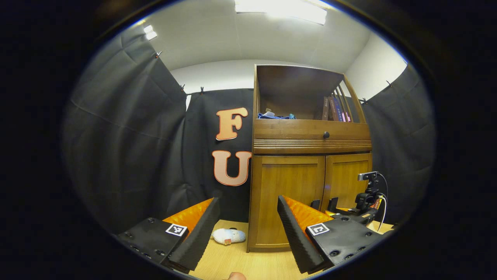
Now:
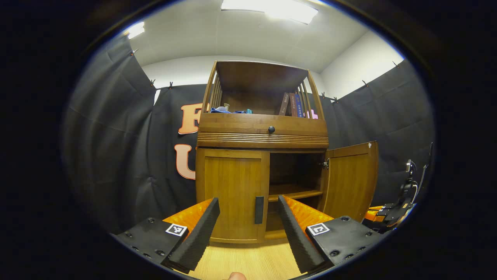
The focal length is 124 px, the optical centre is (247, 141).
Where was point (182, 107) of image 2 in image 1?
[218, 113]
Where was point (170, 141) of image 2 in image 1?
[207, 147]
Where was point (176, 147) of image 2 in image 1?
[214, 153]
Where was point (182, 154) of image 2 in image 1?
[221, 160]
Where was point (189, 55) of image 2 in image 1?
[214, 61]
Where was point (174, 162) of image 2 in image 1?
[212, 168]
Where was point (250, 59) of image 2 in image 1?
[276, 62]
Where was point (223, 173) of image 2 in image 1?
[281, 180]
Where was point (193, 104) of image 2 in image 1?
[228, 109]
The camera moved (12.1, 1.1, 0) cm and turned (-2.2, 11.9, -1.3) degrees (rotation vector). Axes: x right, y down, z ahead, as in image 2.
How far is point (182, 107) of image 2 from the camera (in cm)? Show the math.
Same point in image 1: (218, 113)
Lens distortion: too large to triangulate
Depth ≈ 99.2 cm
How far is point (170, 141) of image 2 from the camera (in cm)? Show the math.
Same point in image 1: (207, 147)
Lens distortion: too large to triangulate
Depth ≈ 93.1 cm
